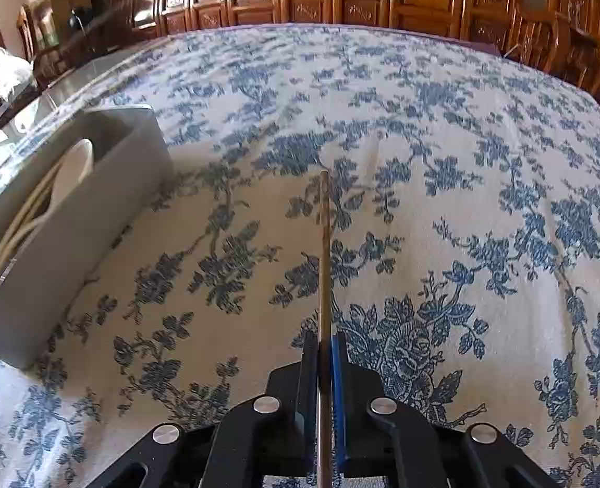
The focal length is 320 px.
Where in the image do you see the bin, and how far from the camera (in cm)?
(81, 225), 16.8 cm

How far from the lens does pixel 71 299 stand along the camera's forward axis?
169mm

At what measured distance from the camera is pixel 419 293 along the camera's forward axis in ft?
0.511

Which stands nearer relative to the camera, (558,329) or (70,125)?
(558,329)

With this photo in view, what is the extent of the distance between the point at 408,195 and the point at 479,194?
0.055 meters

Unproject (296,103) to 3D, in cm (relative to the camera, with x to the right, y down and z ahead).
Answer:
(-0.5, -14.1, 30.2)

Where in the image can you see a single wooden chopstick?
(325, 246)

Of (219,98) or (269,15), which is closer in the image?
(219,98)

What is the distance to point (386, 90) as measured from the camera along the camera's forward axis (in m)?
0.316

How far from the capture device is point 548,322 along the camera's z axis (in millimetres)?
134

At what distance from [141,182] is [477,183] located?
0.246 m

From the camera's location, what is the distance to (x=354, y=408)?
0.247 ft

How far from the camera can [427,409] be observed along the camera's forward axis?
0.386ft

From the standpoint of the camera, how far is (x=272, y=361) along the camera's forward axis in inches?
5.50

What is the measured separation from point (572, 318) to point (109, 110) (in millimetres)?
383

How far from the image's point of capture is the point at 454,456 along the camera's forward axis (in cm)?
5.9

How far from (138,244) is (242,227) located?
0.240 feet

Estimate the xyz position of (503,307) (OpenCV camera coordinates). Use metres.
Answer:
(0.108, 0.033, 0.144)

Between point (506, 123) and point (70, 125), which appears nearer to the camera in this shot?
point (70, 125)
